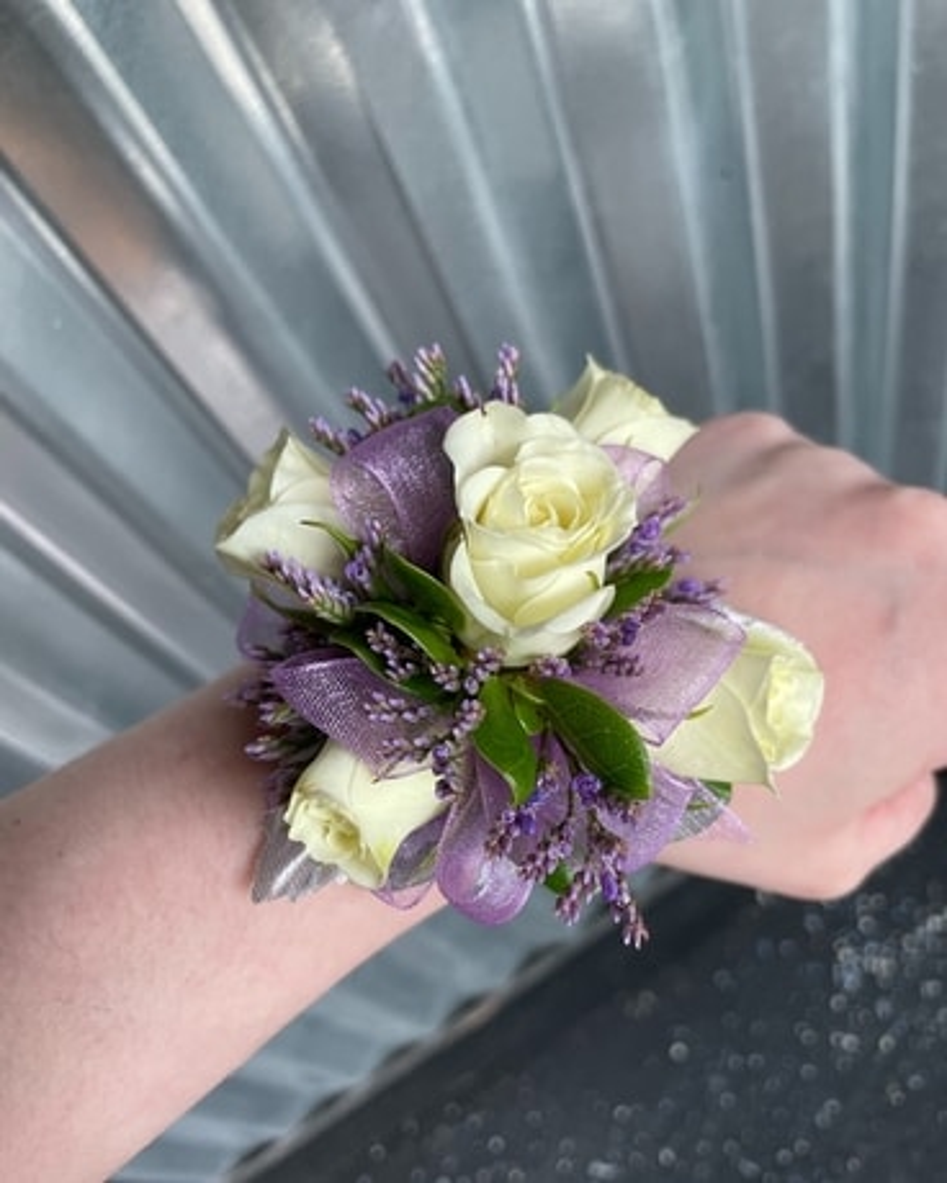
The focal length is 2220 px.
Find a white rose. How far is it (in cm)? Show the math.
Location: (531, 528)
Opposite edges: (523, 412), (539, 654)
Size in the image = √((539 - 523)² + (654 - 412)²) = 243 px
True size ≈ 3.7 cm
Distance from the camera = focal length · true size / size in the image = 2220 · 3.7 / 243 = 33.8 cm
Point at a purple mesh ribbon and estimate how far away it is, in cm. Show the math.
Location: (472, 860)
Opposite edges: (474, 759), (485, 921)
Size in the image = √((485 - 474)² + (921 - 759)²) = 162 px
True size ≈ 2.6 cm
Distance from the camera = focal length · true size / size in the image = 2220 · 2.6 / 162 = 35.6 cm
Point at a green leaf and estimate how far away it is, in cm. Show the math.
Location: (505, 739)
Opposite edges: (487, 682), (523, 801)
Size in the image = √((523 - 487)² + (801 - 682)²) = 124 px
True size ≈ 1.9 cm
Distance from the camera = focal length · true size / size in the image = 2220 · 1.9 / 124 = 34.0 cm
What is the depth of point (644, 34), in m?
0.46
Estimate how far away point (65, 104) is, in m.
0.40
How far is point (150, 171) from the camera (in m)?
0.42
